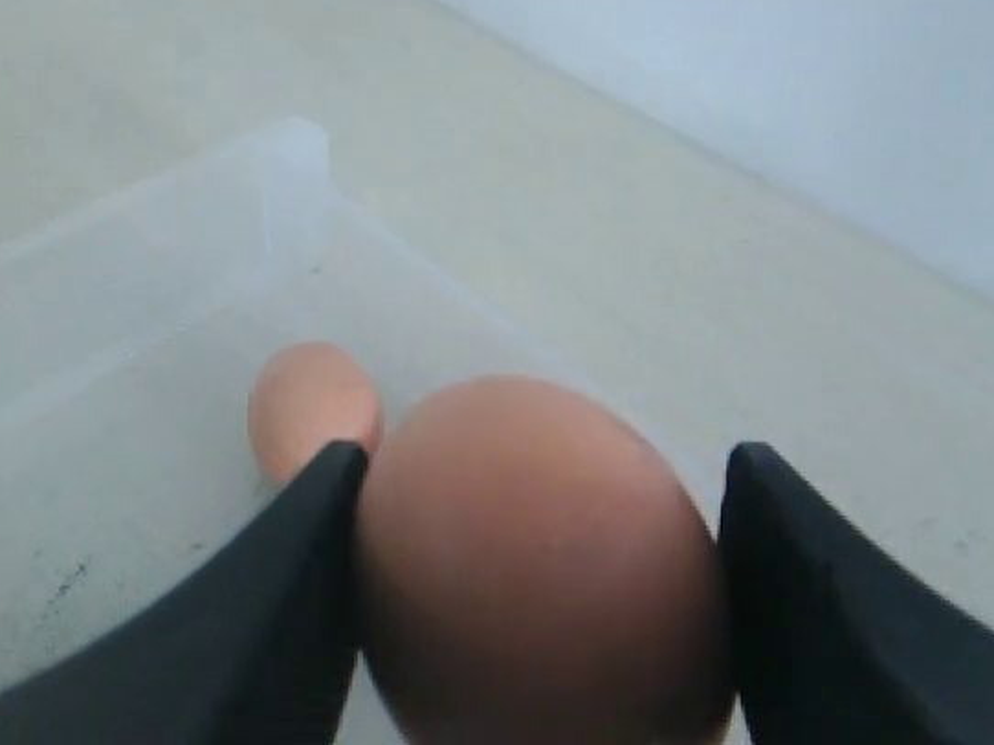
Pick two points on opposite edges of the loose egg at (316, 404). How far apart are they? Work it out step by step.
Physical size ≈ 4.1 cm
Endpoints: (249, 428), (372, 386)
Size in the image = √((372 − 249)² + (428 − 386)²) = 130 px
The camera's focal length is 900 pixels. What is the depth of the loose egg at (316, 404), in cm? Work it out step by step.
Depth = focal length × physical size ÷ size in the image = 900 × 4.1 ÷ 130 = 28.4 cm
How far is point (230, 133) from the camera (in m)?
0.46
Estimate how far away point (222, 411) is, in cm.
33.6
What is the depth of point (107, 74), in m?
0.48
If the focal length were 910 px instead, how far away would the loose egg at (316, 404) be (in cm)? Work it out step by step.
Depth = focal length × physical size ÷ size in the image = 910 × 4.1 ÷ 130 = 28.7 cm
